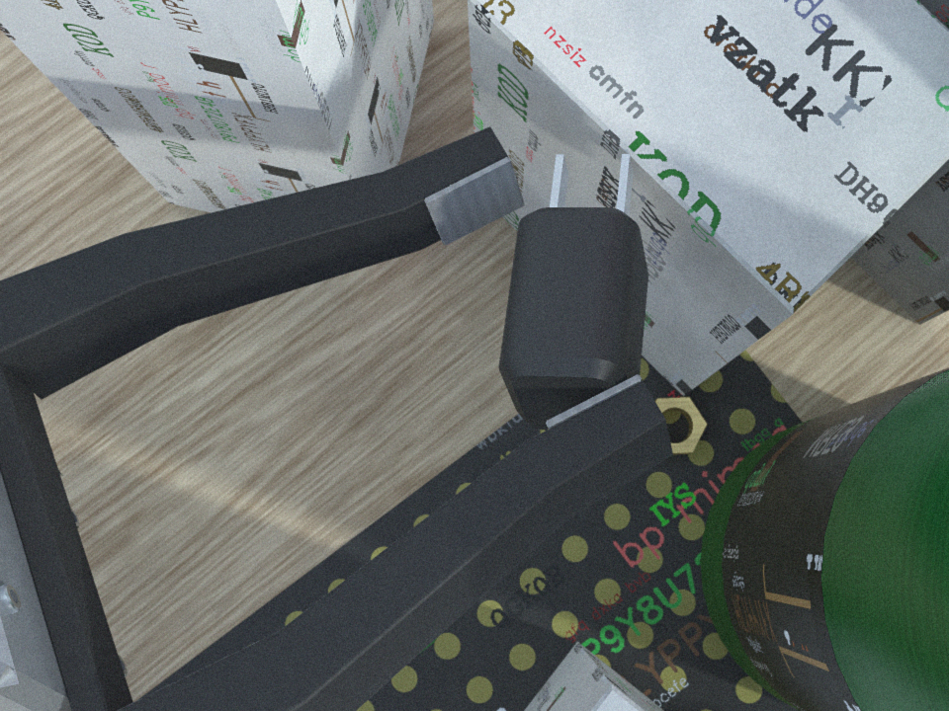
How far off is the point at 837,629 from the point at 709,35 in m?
0.114

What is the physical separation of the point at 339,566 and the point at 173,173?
123 mm

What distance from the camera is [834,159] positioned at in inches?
10.58

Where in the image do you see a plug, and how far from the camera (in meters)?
(573, 302), 0.244 meters

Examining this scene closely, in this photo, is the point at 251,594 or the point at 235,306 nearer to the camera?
the point at 235,306

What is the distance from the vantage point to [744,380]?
42.2 cm

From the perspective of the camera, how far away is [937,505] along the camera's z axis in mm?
199

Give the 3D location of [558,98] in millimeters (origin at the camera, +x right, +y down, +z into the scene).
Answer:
(16, -51, 279)

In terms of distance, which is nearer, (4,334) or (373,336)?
(4,334)

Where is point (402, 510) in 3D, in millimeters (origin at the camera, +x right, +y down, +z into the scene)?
(-21, 46, 418)

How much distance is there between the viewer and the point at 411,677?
0.412 meters

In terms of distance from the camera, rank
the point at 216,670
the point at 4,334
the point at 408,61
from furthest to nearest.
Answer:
the point at 408,61 > the point at 4,334 > the point at 216,670

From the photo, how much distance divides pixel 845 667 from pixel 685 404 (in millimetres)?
164

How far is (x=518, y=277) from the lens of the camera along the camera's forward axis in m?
0.250

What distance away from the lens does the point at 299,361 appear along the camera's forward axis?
425mm

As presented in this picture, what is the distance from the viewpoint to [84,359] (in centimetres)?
28.3

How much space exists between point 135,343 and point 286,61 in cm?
6.6

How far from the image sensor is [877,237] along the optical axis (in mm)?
397
